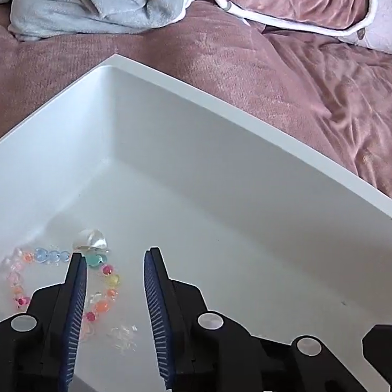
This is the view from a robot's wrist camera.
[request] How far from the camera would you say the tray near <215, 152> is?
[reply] 21.5 cm or so.
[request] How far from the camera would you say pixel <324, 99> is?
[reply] 51.8 cm or so.
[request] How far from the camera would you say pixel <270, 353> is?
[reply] 8.0 cm or so.
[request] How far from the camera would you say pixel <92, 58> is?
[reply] 35.8 cm or so.
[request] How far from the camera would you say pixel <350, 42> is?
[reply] 74.1 cm or so.
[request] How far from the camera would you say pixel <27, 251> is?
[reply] 21.7 cm or so.
